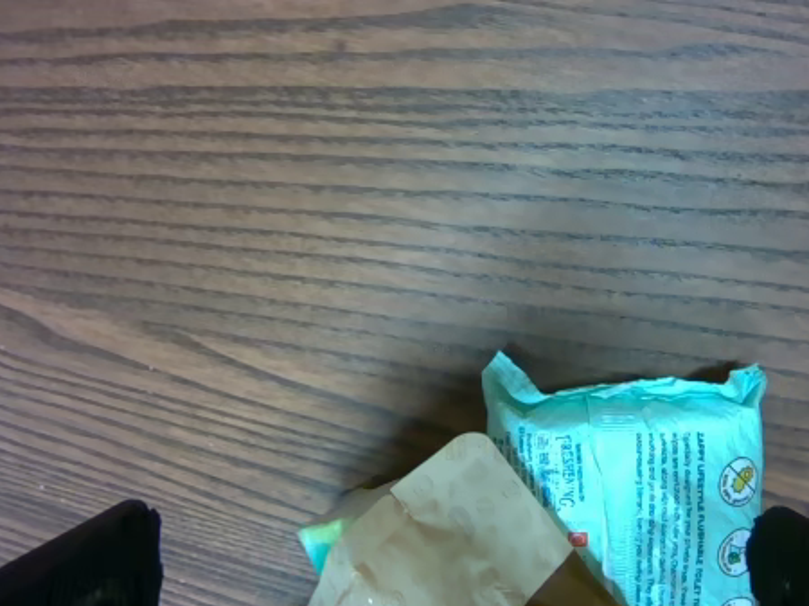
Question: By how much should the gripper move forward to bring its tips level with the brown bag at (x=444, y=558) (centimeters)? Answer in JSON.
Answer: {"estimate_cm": 3.4}

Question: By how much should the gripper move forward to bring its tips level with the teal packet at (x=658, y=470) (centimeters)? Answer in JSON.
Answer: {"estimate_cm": 4.7}

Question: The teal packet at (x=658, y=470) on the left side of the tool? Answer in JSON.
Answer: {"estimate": false}

